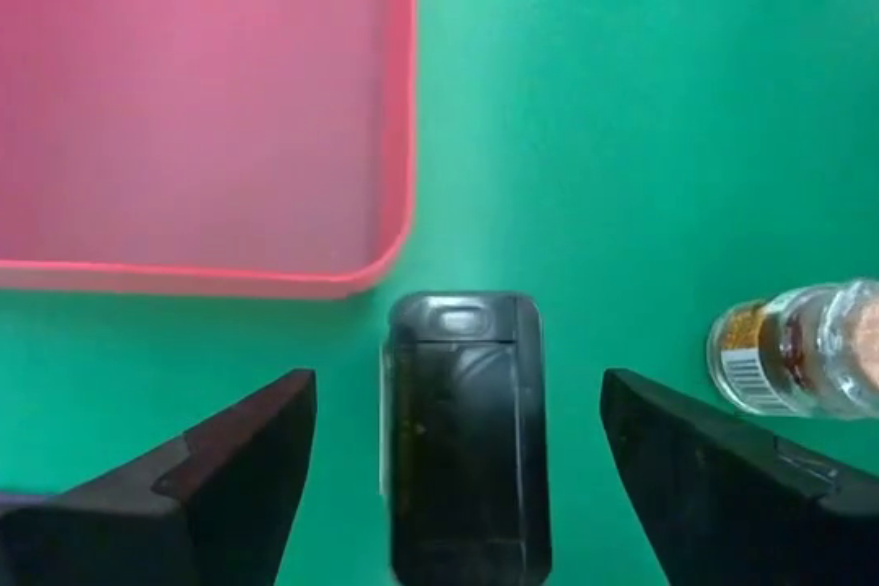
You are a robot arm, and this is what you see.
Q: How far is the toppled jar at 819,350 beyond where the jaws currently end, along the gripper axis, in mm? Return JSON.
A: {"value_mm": 38}
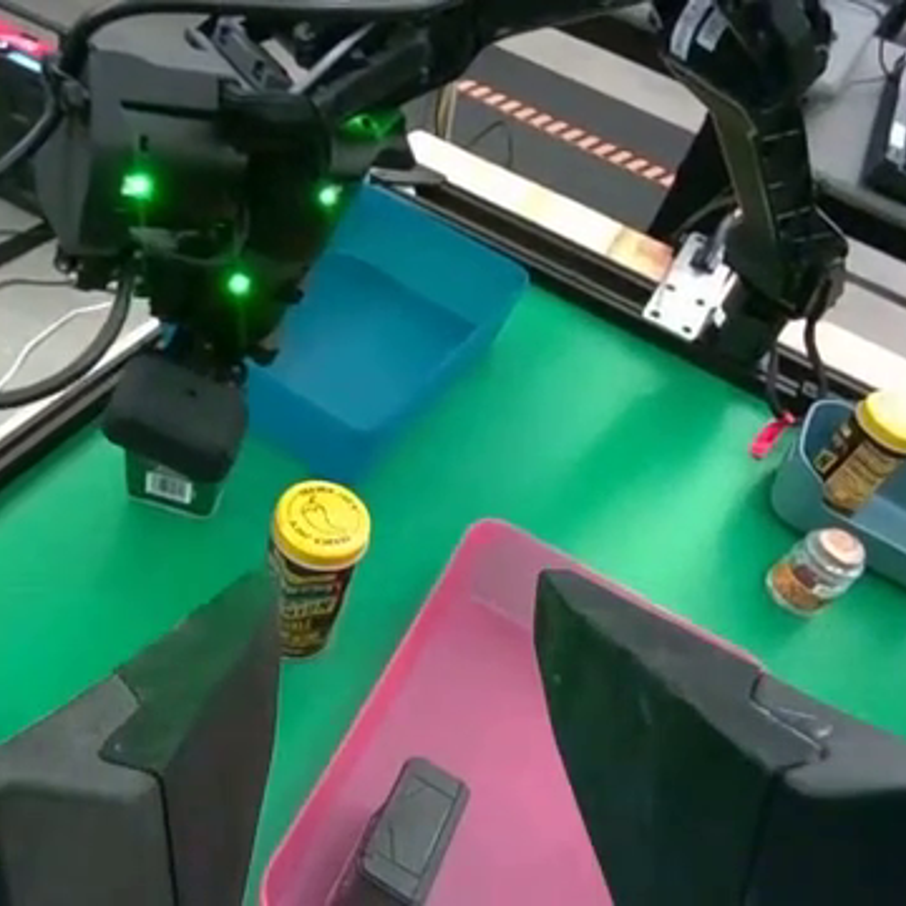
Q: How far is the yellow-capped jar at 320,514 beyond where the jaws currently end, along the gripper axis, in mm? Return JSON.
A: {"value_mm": 281}
